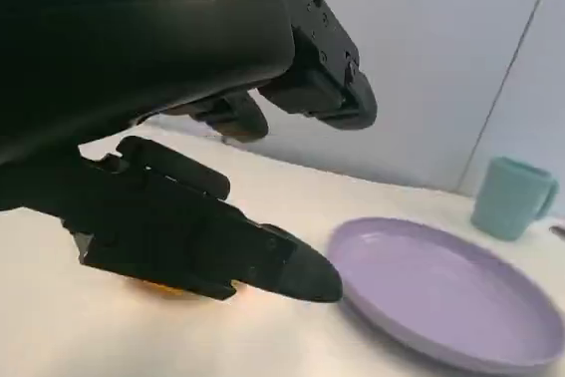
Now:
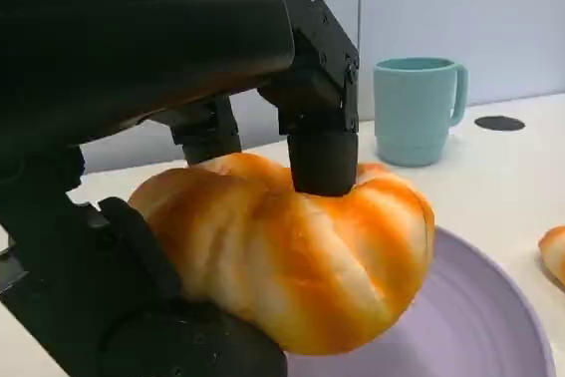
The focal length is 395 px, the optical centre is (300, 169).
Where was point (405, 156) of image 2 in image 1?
[492, 229]
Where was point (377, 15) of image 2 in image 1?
[499, 124]
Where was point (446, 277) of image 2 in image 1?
[512, 301]
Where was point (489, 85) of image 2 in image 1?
out of view
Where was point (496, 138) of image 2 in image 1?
[564, 243]
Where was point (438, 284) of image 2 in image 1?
[506, 303]
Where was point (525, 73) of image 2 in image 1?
out of view
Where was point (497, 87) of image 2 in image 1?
out of view
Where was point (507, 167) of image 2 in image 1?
out of view
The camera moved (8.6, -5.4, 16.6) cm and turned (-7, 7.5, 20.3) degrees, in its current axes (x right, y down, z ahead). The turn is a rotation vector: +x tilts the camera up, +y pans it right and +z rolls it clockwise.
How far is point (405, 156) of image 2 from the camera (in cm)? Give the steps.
In image 1: (492, 229)
Lens distortion: small
With the camera's turn undone = (492, 229) rotated by (7, -7.5, -20.3) degrees = (432, 122)
Disparity in y = 122 - 156 = -34 px
Pixels from centre = 122 - 169 = -47 px
Depth = (focal length * move down - pixels from centre * move ahead) / disparity = (395 * (-5.4) - (-47) * 16.6) / (-34) = (-2133 - (-780.2)) / (-34) = -1352.8 / (-34) = 39.8 cm
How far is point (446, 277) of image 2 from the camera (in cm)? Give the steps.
In image 1: (512, 301)
Lens distortion: small
With the camera's turn undone = (512, 301) rotated by (7, -7.5, -20.3) degrees = (468, 178)
Disparity in y = 178 - 277 = -99 px
Pixels from centre = 178 - 169 = 9 px
Depth = (focal length * move down - pixels from centre * move ahead) / disparity = (395 * (-5.4) - 9 * 16.6) / (-99) = (-2133 - 149.4) / (-99) = -2282.4 / (-99) = 23.1 cm
